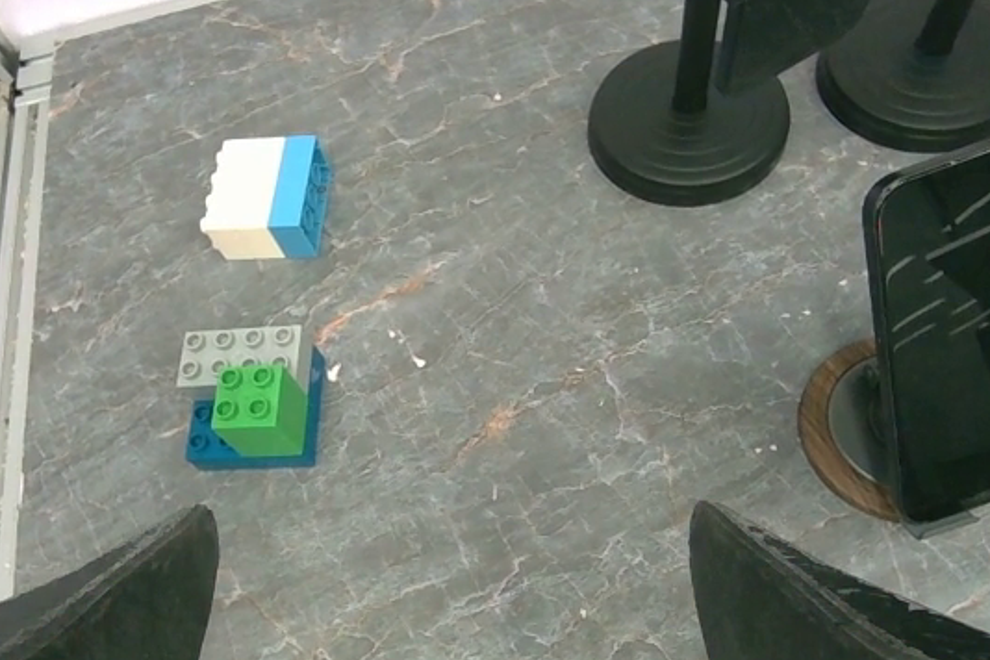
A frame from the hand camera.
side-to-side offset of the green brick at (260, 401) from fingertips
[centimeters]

9.3 left

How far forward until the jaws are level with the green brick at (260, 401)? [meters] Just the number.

0.165

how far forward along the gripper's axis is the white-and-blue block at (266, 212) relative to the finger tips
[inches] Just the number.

11.7

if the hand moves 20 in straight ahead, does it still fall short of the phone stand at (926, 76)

no

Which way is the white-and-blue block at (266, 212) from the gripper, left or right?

left

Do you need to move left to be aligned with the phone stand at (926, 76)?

no

